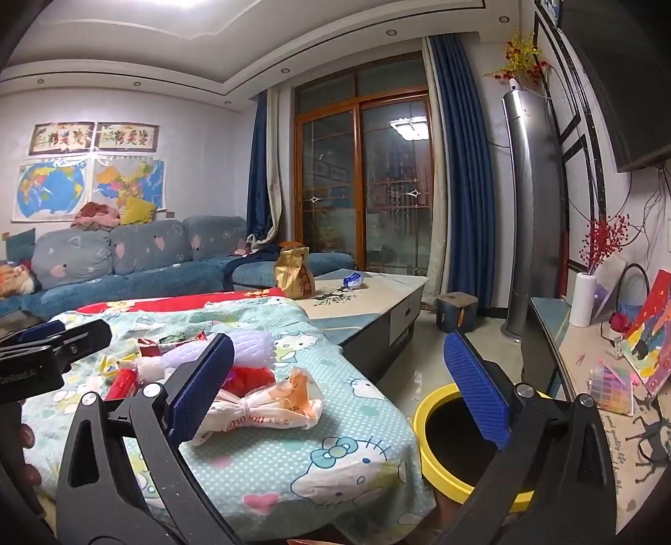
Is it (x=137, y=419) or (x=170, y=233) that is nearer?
(x=137, y=419)

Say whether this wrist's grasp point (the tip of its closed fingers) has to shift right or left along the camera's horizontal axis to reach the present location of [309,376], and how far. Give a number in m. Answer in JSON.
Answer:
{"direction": "left", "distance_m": 0.028}

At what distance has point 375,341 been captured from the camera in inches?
40.91

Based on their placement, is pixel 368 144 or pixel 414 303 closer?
pixel 414 303

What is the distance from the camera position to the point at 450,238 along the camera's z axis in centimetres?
190.5

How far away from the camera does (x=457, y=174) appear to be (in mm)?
1810

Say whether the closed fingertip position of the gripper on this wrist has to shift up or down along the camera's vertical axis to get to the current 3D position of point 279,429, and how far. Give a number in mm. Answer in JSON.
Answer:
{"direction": "down", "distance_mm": 135}

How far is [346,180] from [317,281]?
150.8cm

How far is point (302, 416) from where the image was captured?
213mm

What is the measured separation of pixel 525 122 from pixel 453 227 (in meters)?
1.033

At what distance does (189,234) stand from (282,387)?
2944mm

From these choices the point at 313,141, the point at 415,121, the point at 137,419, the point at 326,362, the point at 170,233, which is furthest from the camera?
the point at 313,141

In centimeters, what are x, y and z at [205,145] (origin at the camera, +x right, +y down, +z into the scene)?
(-180.1, -168.9, 298.1)

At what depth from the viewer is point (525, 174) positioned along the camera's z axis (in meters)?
1.303

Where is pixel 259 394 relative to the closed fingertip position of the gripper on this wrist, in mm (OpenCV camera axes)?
(-78, 93, 103)

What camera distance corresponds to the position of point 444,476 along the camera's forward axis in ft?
0.591

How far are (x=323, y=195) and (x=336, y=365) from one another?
2.696 m

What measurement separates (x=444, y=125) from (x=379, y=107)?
0.912m

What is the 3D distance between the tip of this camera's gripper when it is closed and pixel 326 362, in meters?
0.273

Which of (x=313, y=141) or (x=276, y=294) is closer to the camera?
(x=276, y=294)

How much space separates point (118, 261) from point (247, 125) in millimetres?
2560

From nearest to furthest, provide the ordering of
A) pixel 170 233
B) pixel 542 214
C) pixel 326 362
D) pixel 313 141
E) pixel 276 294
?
pixel 326 362
pixel 276 294
pixel 542 214
pixel 170 233
pixel 313 141

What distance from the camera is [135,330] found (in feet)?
1.332

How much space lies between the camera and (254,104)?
122.35 inches

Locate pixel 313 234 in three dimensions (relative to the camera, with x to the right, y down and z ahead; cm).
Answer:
(-26.0, -39.4, 306.6)

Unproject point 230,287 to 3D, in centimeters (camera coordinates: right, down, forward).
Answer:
(-95.1, 18.3, 220.9)

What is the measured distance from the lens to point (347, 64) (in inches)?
89.51
